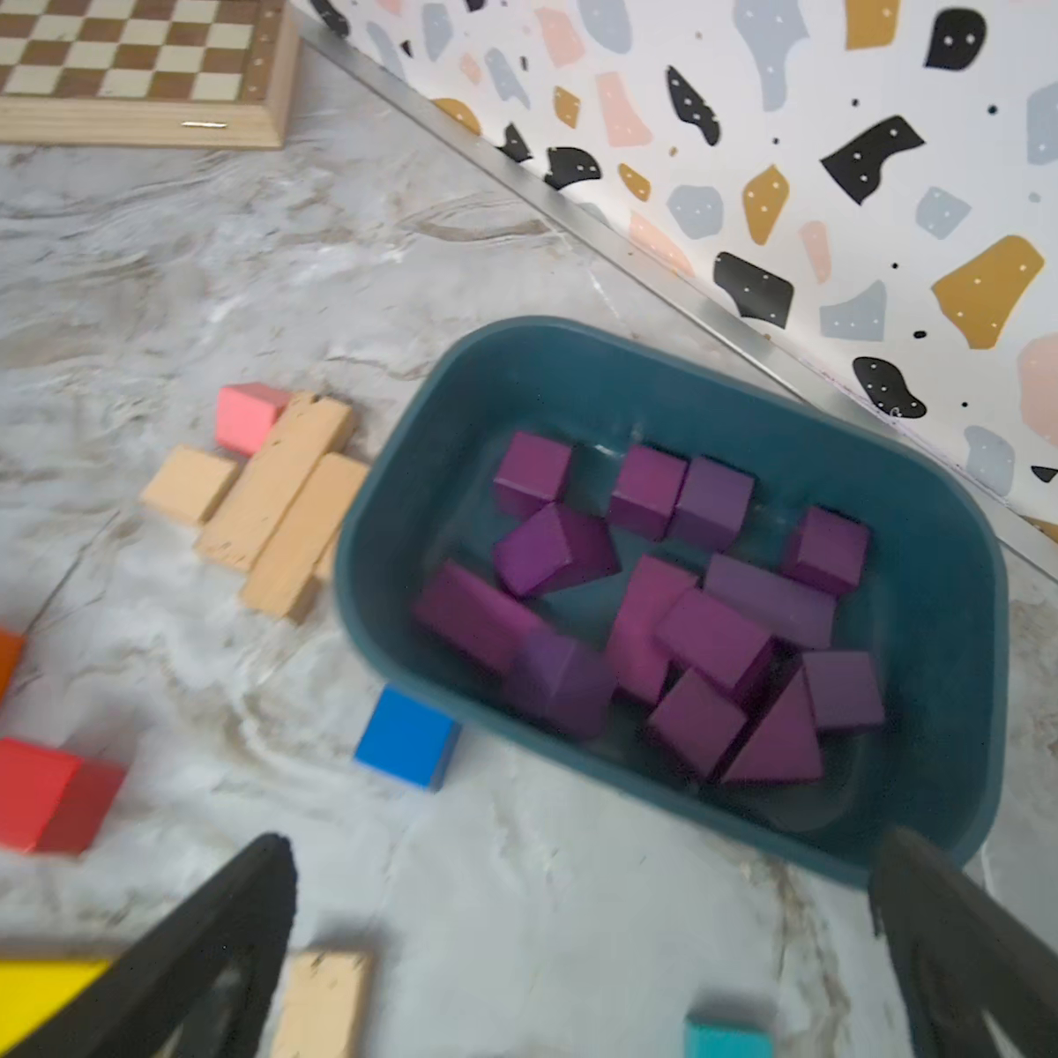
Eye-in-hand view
Operator: Which way in the image would the purple brick near (790,607) need to slide to cover the red block near (38,799), right or left?
Robot: left
Operator: To keep the purple cube near (714,497) from colliding with the red block near (38,799), which sideways direction in the image should it not be moved, right or left?
Robot: left
Operator: Turning the photo upside down by flipping it top to bottom, on which side would the purple cube near (714,497) appear, left or right?
Robot: right
